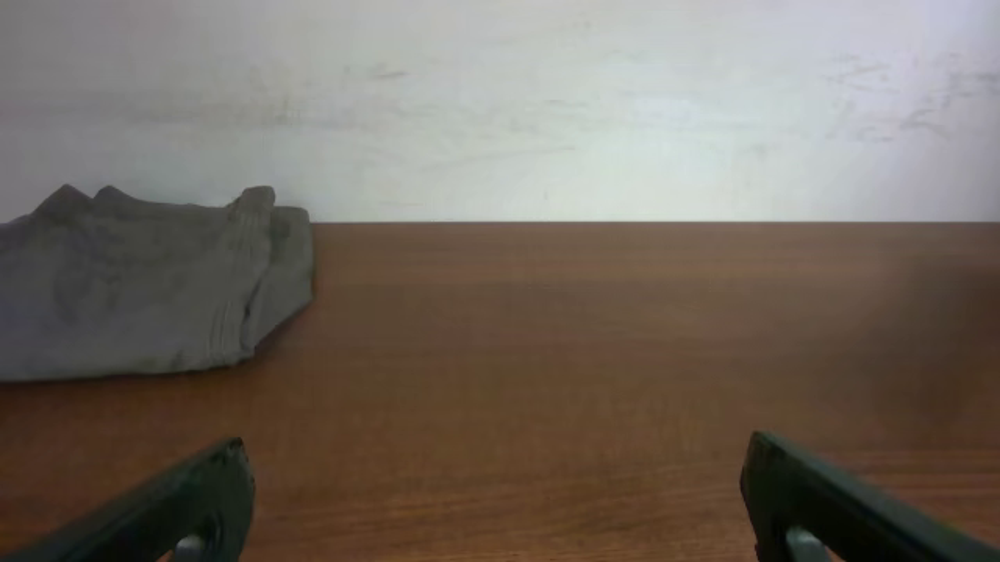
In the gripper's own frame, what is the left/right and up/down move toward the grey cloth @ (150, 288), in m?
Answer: It's 0.290 m left and 0.115 m down.
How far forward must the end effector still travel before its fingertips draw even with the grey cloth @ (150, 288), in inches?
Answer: Still 11.8 in.
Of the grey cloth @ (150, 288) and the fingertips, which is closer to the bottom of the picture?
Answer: The fingertips are nearer the bottom of the picture than the grey cloth @ (150, 288).
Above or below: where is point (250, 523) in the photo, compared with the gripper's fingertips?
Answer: Point (250, 523) appears below the gripper's fingertips in the photo.
